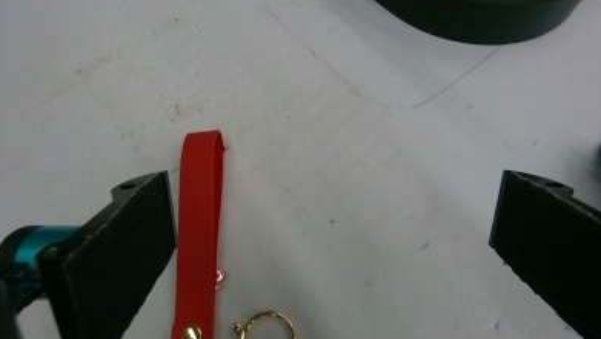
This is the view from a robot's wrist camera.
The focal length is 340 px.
- What's the depth of pixel (x=365, y=299) in this frame? Roughly is fine.
- ~0.15 meters
- If you stretched a string from pixel (x=365, y=299) straight to the red strap at (x=200, y=240), how long would it be? Roughly is fine.
- ~0.08 meters
- Find the distance between pixel (x=527, y=125) and the camera. Roughly is fine.
- ~0.19 meters
- what is the distance from camera to pixel (x=501, y=137) minus the distance to the red strap at (x=200, y=240)
Roughly is fine.
- ~0.03 meters
- how far away is pixel (x=132, y=5) from the camera in this shot
Roughly is fine.
- ~0.23 meters
- Find the distance between pixel (x=389, y=57) and the camera. Roughly is fine.
- ~0.21 meters
- What's the z-distance of pixel (x=338, y=36) from the camera? Roughly is fine.
- ~0.22 meters
- What distance is pixel (x=567, y=54) from the camera at? Roughly is fine.
- ~0.21 meters
